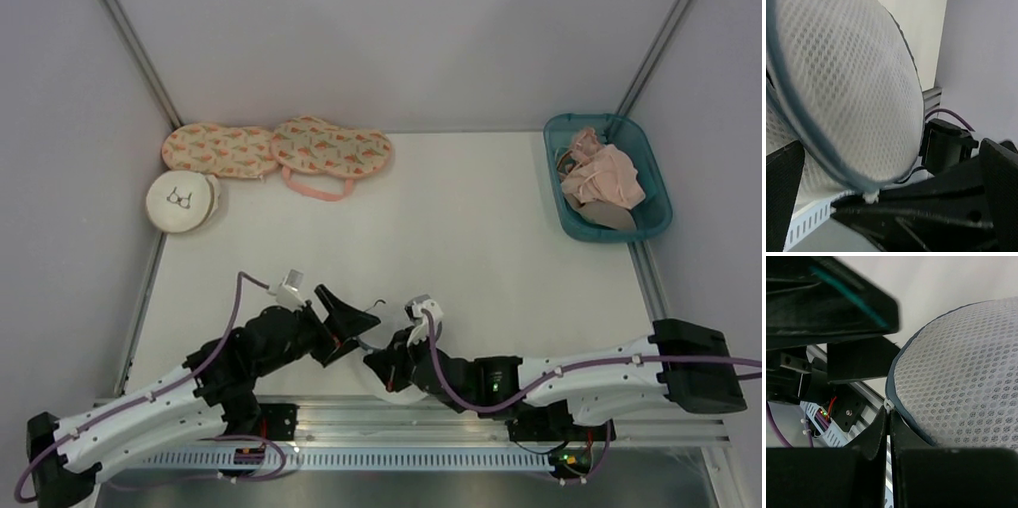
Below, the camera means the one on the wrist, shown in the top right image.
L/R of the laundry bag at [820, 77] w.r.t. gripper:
Left
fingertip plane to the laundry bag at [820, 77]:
0.9 in
